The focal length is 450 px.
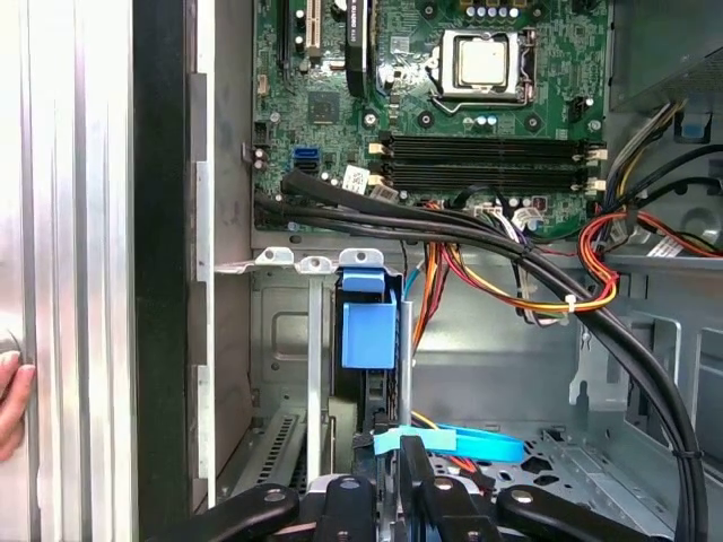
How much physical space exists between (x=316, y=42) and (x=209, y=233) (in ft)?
0.641

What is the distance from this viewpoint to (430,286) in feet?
0.859

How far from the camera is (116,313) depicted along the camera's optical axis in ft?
1.104

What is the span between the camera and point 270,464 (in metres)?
0.251

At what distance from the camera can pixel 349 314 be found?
178mm

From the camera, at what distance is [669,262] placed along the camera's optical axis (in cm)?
23.6

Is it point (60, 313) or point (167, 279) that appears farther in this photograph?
point (60, 313)

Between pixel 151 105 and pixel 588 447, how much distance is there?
342mm

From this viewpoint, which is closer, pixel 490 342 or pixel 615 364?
pixel 615 364

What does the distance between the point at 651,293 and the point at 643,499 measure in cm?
12.0

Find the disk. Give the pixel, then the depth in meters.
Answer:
(367,334), 0.178 meters

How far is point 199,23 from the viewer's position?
161 millimetres

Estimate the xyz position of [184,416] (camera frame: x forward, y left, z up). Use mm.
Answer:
(163, 65, -51)

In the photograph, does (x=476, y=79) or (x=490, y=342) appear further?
(x=490, y=342)

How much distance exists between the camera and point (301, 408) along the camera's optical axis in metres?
0.337

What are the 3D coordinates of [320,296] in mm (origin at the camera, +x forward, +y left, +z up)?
(182, 17, -8)

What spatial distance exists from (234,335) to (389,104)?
18.9 cm

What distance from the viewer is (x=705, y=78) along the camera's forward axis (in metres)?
0.258
